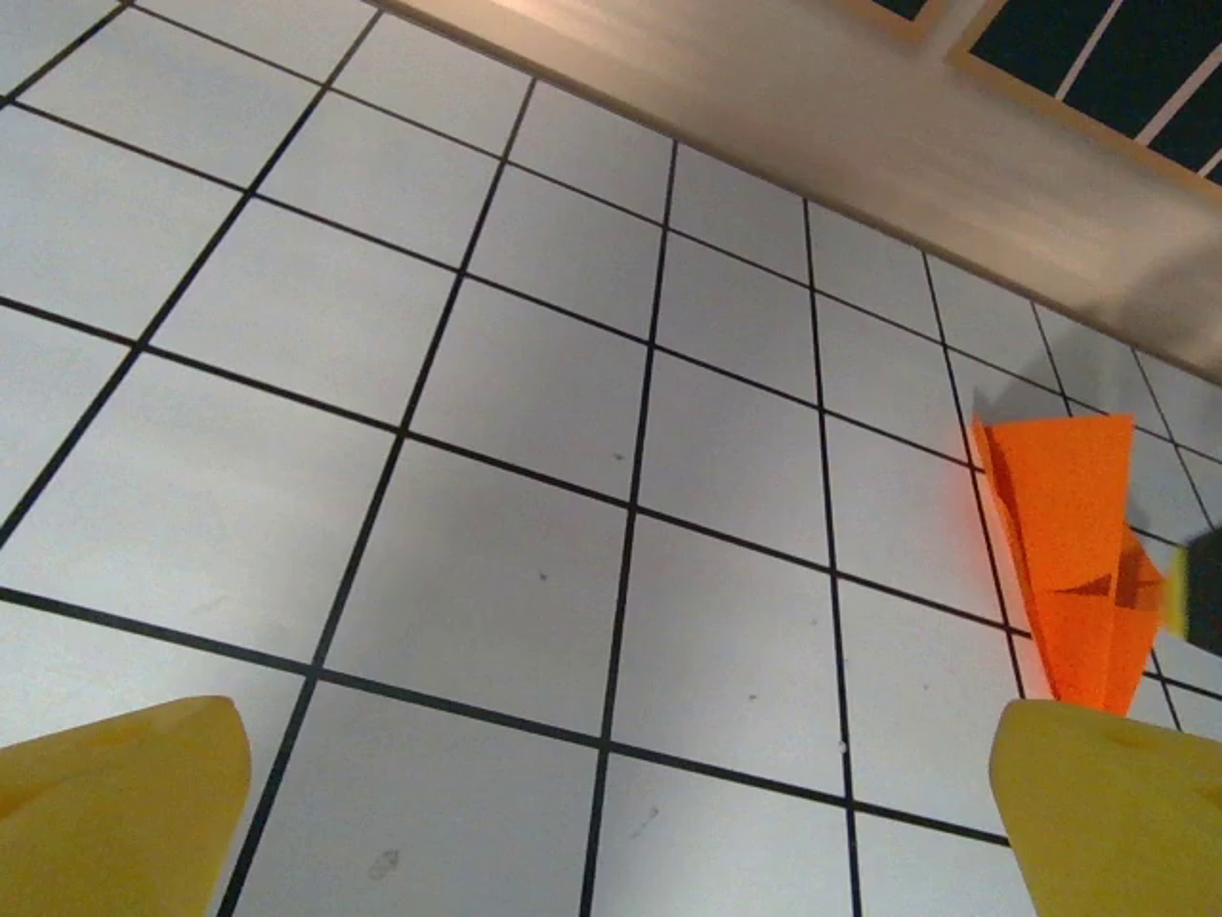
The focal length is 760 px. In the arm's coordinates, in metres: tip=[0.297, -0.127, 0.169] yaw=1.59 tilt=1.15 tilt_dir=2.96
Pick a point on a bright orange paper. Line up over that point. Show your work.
Bright orange paper: at (1058, 472)
Where the gripper would land: (391, 897)
Offset right in the image ≈ 0.304 m
Offset up in the image ≈ 0.204 m
Image right, in the arm's axes = (cos(yaw), sin(yaw)) = (cos(1.59), sin(1.59)) = (-0.019, 1.000)
Image up, in the arm's axes = (-sin(yaw), cos(yaw)) = (-1.000, -0.019)
Move = offset right · image right + offset up · image up = 0.304 · (-0.019, 1.000) + 0.204 · (-1.000, -0.019) = (-0.210, 0.300) m
New position = tip + move = (0.297, -0.127) + (-0.210, 0.300) = (0.087, 0.173) m
Length of the move = √((-0.210)² + 0.300²) = 0.366 m
Lined up to begin with (within 0.02 m)? 0.366 ≥ 0.02, so no
